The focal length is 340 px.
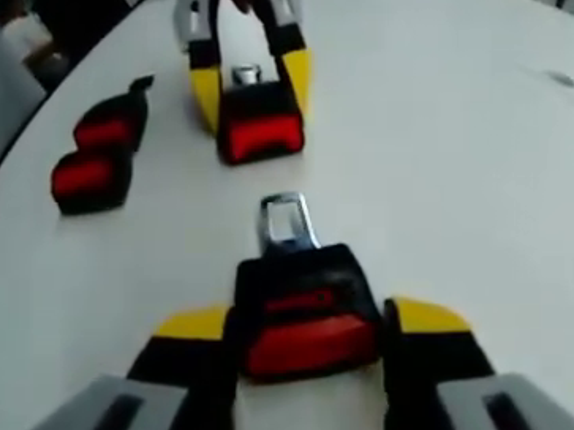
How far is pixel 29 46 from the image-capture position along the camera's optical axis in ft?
4.11

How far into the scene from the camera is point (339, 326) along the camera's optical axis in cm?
10.3

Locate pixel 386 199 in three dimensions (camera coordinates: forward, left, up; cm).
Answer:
(17.7, -5.4, 0.7)

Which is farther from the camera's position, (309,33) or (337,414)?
(309,33)

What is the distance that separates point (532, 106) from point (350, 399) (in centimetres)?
28.4

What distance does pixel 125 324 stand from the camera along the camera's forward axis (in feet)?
0.45

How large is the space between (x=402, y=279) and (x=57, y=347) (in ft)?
0.55

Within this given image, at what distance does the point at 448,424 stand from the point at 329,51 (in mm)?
366

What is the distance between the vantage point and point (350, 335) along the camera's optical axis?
0.10 m

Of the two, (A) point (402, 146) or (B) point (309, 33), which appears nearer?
(A) point (402, 146)

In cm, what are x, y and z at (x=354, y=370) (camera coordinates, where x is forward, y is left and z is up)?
(11.7, -2.5, -6.1)

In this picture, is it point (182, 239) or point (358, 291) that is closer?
point (358, 291)

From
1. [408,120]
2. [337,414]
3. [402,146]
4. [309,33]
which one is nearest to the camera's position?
[337,414]

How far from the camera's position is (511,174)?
17.9cm

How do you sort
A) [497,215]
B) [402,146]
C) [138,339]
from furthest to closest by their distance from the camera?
1. [402,146]
2. [497,215]
3. [138,339]

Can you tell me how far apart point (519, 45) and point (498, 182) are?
1.142ft

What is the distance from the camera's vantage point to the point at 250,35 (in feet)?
1.34

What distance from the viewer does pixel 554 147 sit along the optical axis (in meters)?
0.19

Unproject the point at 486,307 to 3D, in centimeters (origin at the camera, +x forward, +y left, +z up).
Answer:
(12.6, -8.7, -4.5)

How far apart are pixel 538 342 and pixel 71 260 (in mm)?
238

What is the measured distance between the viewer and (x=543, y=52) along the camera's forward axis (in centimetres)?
33.1

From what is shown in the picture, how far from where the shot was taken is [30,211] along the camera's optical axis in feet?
0.63

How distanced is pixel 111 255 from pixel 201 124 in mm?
129
